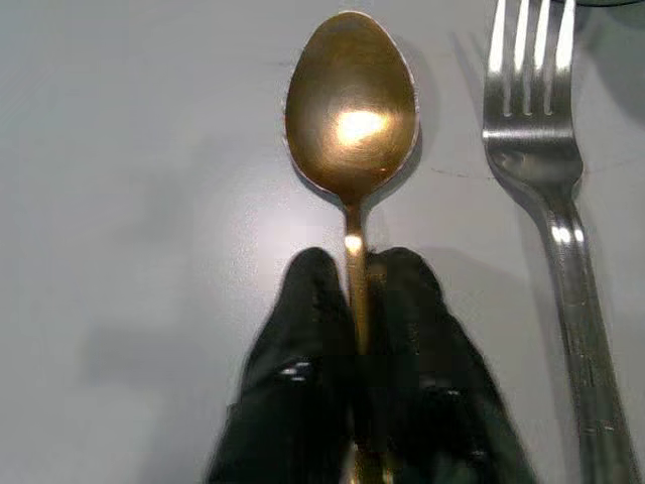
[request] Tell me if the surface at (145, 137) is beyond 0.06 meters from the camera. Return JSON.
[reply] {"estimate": true}
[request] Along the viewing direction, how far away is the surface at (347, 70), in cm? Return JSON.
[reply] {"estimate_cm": 11.3}
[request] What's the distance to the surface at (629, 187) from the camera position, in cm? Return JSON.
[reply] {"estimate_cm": 10.5}
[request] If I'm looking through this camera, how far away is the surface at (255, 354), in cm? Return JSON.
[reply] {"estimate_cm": 7.1}
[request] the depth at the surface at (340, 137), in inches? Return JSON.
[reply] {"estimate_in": 4.3}
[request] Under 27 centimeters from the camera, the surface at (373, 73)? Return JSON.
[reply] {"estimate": true}
